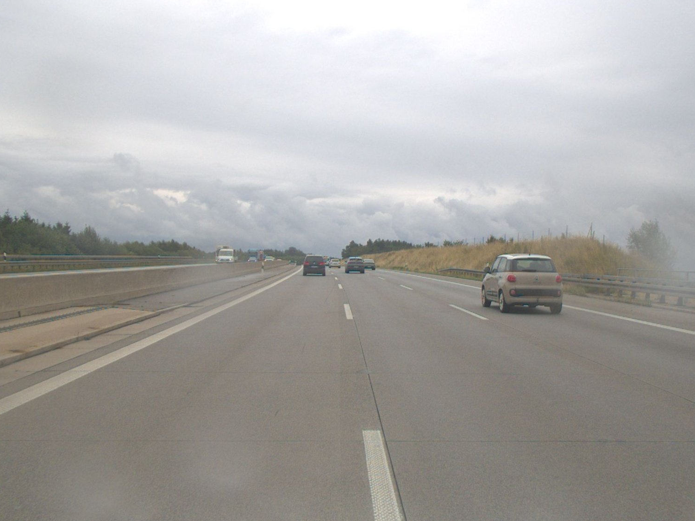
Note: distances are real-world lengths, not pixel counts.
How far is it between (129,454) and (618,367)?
7.40 meters

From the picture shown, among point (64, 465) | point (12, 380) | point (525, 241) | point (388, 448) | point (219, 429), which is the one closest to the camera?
point (64, 465)

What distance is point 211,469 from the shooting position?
5470 mm

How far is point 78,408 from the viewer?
7.67m

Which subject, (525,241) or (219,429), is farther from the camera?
(525,241)

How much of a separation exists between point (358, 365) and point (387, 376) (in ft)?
3.49

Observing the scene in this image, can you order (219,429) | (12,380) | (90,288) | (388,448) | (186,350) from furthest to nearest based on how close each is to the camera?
(90,288)
(186,350)
(12,380)
(219,429)
(388,448)

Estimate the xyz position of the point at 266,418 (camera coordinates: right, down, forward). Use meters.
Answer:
(-0.78, 1.46, 7.30)

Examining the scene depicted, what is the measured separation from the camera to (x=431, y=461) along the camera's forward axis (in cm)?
571

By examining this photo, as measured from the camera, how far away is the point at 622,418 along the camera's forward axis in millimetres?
7175

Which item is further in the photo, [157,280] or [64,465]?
[157,280]

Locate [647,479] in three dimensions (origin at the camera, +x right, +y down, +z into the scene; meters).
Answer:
(2.12, 1.47, 5.22)

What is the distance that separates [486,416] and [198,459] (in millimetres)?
2960

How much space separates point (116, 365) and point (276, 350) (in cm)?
281

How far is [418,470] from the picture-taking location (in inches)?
216

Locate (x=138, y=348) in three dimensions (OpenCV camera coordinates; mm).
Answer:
(-3502, 1401, 12679)

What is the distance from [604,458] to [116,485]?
3.63m

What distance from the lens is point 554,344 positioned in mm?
13641

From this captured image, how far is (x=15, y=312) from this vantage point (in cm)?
1608

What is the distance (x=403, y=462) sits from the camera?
5555mm

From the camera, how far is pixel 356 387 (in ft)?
29.2

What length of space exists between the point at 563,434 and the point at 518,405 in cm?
120

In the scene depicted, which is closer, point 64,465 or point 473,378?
point 64,465
